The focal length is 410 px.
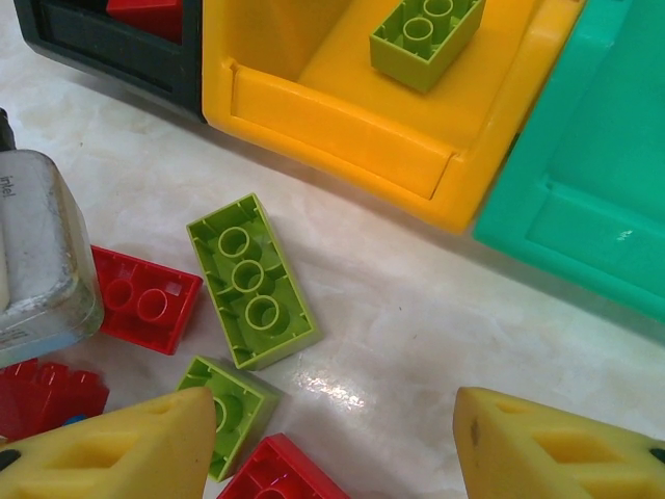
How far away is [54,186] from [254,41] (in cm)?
10.8

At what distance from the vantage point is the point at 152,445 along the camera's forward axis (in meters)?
0.065

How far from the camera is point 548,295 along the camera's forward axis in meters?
0.161

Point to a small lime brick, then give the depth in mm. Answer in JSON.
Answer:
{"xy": [234, 411], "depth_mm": 145}

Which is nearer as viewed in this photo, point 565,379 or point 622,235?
point 622,235

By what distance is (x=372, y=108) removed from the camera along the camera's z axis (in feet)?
0.645

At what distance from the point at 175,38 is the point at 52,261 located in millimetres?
170

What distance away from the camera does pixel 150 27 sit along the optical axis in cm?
20.8

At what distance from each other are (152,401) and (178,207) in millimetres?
135

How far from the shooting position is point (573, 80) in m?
0.107

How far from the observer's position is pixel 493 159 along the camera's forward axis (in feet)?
0.417

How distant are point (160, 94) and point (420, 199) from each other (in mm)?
126

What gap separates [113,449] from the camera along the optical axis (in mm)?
71

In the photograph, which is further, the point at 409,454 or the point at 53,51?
the point at 53,51

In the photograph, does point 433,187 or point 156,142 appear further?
point 156,142

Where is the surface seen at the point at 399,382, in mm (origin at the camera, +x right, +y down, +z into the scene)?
(26, 50, 159)

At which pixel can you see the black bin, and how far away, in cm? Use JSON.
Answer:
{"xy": [114, 52], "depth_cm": 18.7}

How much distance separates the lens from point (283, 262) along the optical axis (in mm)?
157

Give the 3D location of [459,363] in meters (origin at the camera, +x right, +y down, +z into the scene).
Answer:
(0.049, 0.042, 0.158)

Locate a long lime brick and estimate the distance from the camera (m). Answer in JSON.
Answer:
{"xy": [249, 281], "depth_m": 0.167}
